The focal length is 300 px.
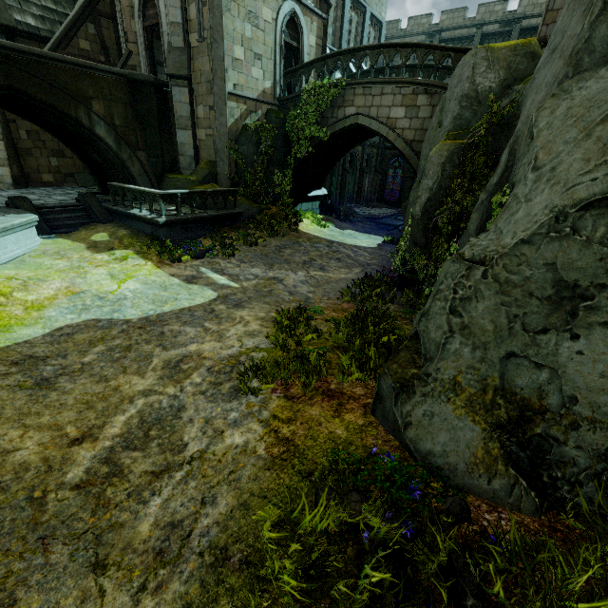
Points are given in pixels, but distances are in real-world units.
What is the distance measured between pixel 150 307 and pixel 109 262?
3399mm

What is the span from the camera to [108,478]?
12.9 feet

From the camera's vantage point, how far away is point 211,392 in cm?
514

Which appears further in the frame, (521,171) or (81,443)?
(81,443)

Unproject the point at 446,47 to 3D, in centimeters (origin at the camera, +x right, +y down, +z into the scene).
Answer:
(523, -937, 1112)

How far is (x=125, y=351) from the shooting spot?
6.04 metres

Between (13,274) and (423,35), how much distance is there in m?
36.8

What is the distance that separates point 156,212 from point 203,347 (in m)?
8.20

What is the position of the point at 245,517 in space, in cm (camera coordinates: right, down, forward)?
(-64, 232, 331)

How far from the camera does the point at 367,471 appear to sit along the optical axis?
3.26m

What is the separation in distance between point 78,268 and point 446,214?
10771mm

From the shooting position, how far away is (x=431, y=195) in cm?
890

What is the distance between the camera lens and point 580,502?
259cm

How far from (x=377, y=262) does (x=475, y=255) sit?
885 cm

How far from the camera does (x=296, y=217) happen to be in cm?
1600

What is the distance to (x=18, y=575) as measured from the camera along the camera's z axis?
293 centimetres

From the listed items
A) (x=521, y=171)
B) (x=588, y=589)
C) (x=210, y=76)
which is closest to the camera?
(x=588, y=589)

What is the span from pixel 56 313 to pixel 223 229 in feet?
25.0

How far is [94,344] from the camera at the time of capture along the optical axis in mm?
6105

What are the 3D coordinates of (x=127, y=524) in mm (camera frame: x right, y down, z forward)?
(-2019, 2530, 3482)

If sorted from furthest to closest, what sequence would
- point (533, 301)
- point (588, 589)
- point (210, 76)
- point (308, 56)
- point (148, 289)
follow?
point (308, 56) → point (210, 76) → point (148, 289) → point (533, 301) → point (588, 589)

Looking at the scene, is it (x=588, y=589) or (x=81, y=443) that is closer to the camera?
(x=588, y=589)

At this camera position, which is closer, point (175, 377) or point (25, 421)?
point (25, 421)
